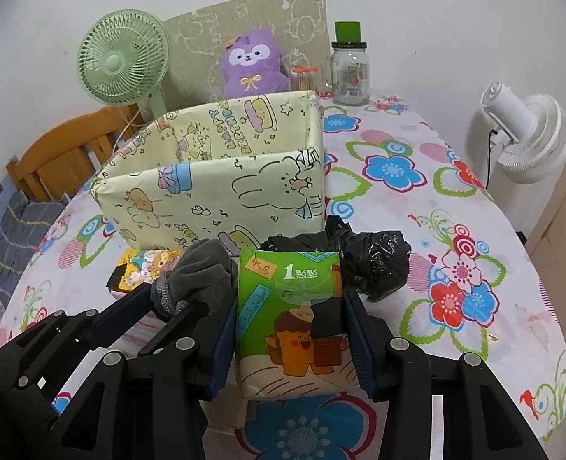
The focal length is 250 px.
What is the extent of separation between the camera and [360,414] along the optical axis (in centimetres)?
12.0

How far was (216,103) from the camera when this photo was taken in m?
0.264

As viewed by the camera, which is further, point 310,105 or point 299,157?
point 310,105

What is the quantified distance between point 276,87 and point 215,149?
273mm

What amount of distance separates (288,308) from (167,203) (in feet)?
0.414

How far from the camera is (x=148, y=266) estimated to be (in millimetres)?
198

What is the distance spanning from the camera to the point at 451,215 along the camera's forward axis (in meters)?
0.222

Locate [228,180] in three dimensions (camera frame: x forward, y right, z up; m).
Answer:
(0.158, -0.035, 0.032)

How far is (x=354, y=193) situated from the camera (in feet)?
0.870

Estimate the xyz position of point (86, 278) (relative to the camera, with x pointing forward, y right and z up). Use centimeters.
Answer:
(23.3, -23.6, -5.7)

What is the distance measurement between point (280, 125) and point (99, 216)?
303 mm

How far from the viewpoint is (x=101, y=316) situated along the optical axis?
0.107 metres

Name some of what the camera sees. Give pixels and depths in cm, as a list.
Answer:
- glossy plastic-wrapped tissue pack [294,320]: 10.0 cm
- crinkled shiny black plastic bag [372,262]: 14.5 cm

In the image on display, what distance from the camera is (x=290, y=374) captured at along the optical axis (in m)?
0.087

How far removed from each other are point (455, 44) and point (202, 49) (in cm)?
67.4

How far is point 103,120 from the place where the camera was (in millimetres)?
592

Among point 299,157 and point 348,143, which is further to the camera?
point 348,143

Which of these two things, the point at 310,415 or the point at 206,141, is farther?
the point at 206,141
